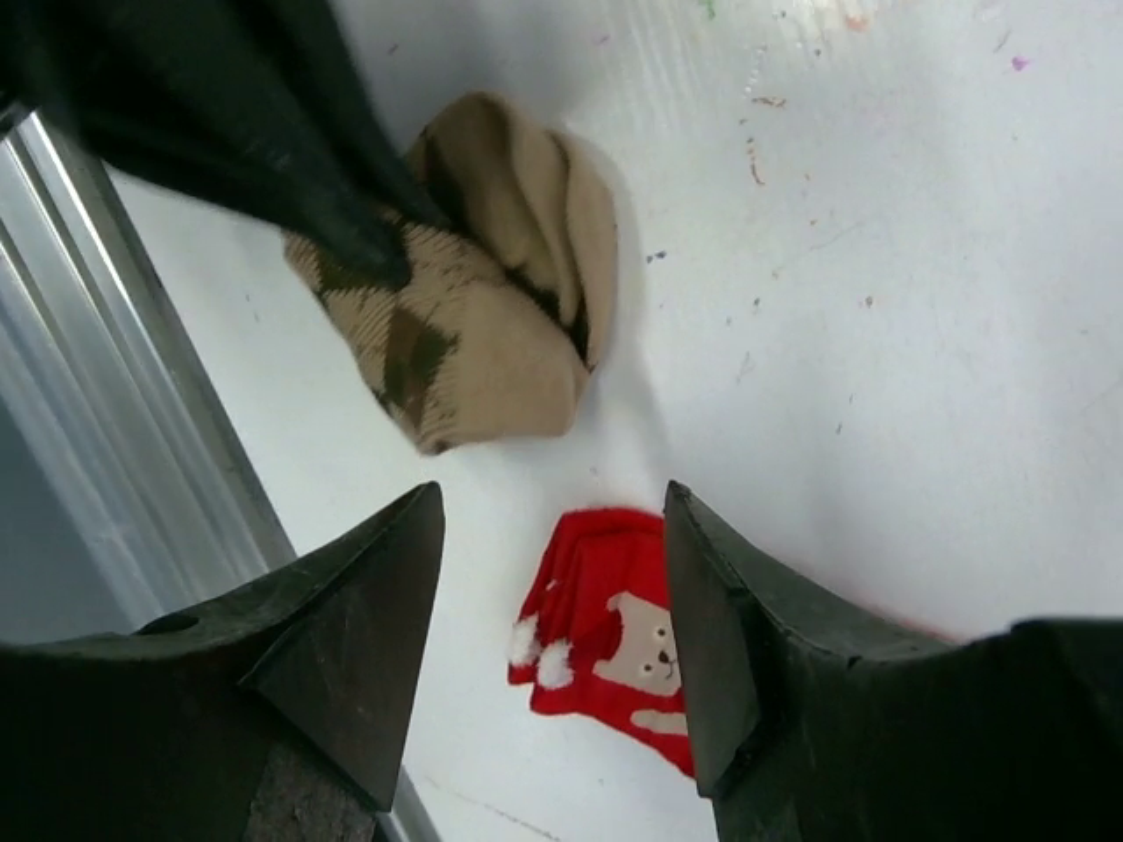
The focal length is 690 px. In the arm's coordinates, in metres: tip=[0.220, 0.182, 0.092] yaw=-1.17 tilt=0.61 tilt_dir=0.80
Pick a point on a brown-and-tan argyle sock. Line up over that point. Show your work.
Brown-and-tan argyle sock: at (485, 349)
Spot straight below the gripper: (630, 394)
Gap right in the image ≈ -0.029 m
Gap up in the image ≈ 0.024 m
Image right, in the arm's axes = (cos(yaw), sin(yaw)) = (cos(-1.17), sin(-1.17)) = (0.390, -0.921)
Image up, in the arm's axes = (-sin(yaw), cos(yaw)) = (0.921, 0.390)
Move = gap right × image right + gap up × image up = -0.029 × (0.390, -0.921) + 0.024 × (0.921, 0.390) = (0.011, 0.036) m
Goal = tip + move = (0.220, 0.182) + (0.011, 0.036) = (0.231, 0.218) m
Length of the move = √(0.011² + 0.036²) = 0.038 m
Lined up before the move (within 0.02 m)? 0.038 ≥ 0.02, so no
